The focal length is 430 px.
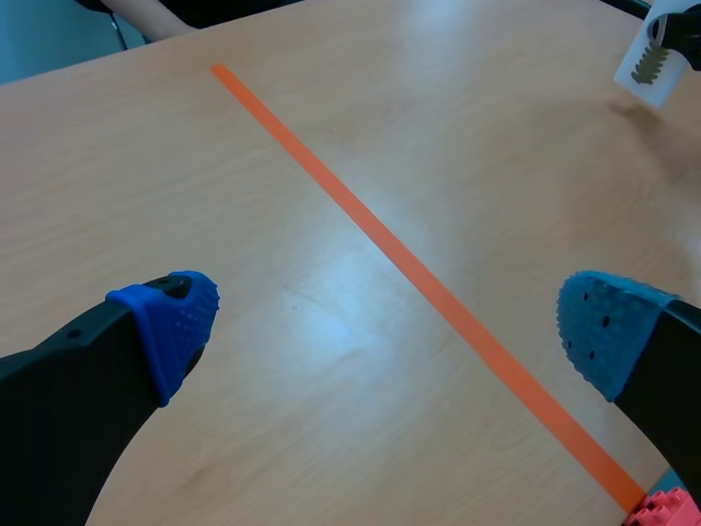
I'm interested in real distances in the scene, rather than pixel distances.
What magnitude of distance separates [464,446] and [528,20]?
0.611 m

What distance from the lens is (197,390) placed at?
0.298 m

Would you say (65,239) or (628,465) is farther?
(65,239)

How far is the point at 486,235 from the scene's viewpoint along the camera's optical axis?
0.385m

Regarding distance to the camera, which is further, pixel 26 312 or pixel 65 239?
pixel 65 239

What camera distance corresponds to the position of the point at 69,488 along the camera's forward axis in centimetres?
7.0

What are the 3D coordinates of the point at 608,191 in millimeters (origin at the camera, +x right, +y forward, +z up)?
(253, 425, 80)

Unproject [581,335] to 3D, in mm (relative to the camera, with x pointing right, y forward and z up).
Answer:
(51, 97, -15)

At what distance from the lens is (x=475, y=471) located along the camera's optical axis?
27.3cm

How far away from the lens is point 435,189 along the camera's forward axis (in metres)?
0.416

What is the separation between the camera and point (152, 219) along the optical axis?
0.382 m

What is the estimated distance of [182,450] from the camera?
0.275 meters

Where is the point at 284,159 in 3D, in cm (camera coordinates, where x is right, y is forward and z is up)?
(-7.0, 43.1, 11.2)

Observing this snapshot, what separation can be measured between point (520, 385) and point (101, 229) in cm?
36.6

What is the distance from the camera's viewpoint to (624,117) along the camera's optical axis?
495 mm

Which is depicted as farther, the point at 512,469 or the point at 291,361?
the point at 291,361

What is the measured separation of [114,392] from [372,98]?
47.6 cm

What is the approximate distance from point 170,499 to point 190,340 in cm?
21.5

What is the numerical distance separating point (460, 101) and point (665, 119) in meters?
0.240

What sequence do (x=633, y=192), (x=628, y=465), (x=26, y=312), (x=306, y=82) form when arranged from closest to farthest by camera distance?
(x=628, y=465), (x=26, y=312), (x=633, y=192), (x=306, y=82)

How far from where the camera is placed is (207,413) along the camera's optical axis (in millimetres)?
289

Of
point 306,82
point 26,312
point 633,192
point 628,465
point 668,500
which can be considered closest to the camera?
point 668,500

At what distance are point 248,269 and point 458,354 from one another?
180 mm
